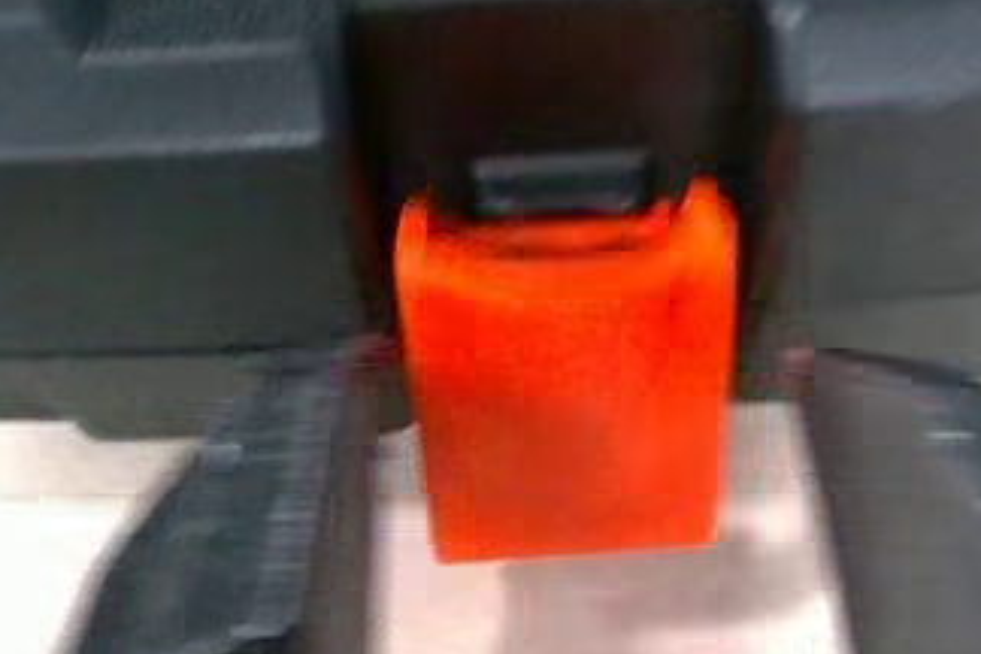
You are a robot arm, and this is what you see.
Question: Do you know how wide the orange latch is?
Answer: About 2.7 centimetres, judging by the image.

